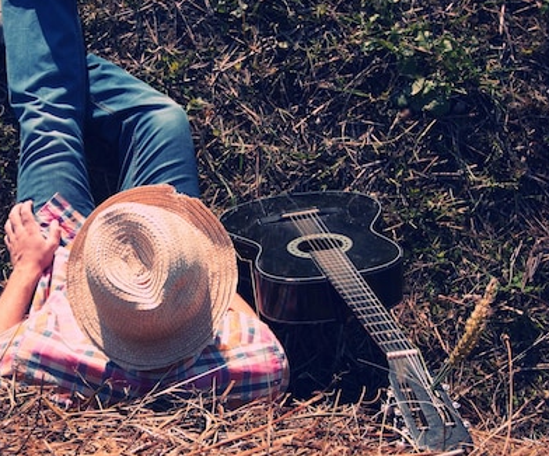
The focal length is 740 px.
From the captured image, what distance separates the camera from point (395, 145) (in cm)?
439

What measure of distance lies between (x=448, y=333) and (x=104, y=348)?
83.0 inches

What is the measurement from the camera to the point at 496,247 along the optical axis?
4365 millimetres

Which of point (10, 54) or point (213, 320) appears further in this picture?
point (10, 54)

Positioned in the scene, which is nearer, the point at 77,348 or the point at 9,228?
the point at 77,348

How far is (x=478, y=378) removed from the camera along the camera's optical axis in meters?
4.27

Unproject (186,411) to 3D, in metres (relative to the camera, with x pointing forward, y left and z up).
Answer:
(3.07, 0.36, -0.74)

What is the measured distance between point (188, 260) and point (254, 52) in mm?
1847

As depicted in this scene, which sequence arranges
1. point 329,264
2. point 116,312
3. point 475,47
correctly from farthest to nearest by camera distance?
point 475,47 > point 329,264 > point 116,312

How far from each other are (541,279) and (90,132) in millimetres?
2728

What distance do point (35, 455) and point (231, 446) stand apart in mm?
738

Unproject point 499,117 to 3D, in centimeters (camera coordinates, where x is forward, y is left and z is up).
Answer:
(440, -132, 65)

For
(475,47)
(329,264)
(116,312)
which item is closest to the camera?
(116,312)

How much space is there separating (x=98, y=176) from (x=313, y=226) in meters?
1.29

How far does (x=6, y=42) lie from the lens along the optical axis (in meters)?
4.00

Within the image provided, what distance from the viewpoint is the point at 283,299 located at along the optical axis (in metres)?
3.68

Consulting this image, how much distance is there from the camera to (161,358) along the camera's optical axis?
309cm

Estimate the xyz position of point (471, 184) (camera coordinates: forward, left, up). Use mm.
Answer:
(4380, -1147, 256)

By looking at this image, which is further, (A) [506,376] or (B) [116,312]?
(A) [506,376]

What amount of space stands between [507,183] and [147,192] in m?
2.16

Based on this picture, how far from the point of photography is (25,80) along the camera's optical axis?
3.97m

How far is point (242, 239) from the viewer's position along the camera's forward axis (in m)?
3.91

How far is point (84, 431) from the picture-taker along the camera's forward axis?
9.71 ft
